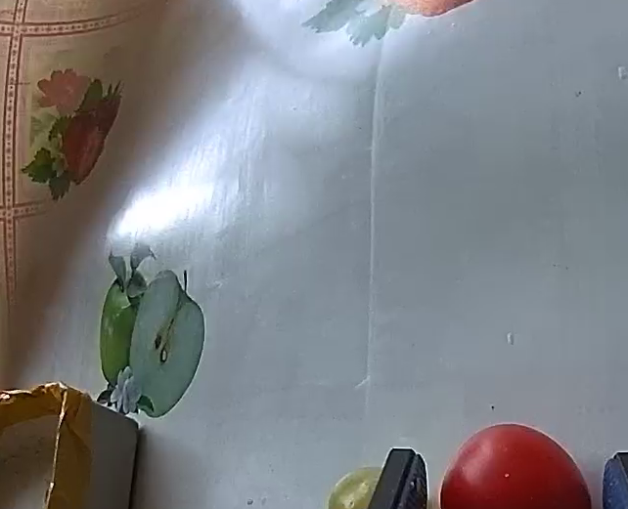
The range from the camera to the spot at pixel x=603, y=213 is 13.6 centimeters.
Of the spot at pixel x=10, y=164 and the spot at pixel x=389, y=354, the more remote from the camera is the spot at pixel x=10, y=164.
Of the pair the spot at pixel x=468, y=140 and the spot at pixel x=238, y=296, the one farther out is the spot at pixel x=238, y=296.
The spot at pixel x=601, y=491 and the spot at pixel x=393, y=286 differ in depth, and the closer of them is the spot at pixel x=601, y=491.
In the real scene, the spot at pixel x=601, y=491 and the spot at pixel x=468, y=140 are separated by 10.6 centimeters, point to point.
